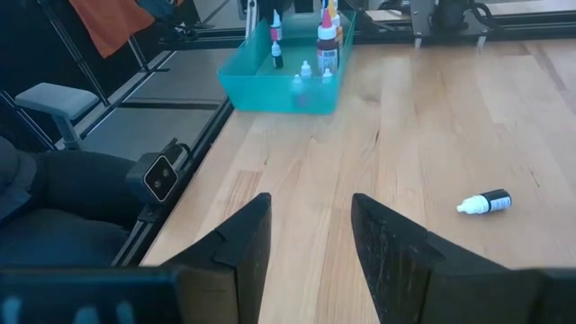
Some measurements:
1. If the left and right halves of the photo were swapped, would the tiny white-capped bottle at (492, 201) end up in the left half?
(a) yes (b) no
(a)
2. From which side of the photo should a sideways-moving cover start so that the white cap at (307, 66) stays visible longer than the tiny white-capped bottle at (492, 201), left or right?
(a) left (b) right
(b)
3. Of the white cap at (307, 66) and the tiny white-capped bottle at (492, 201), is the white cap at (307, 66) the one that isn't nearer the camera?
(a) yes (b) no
(a)
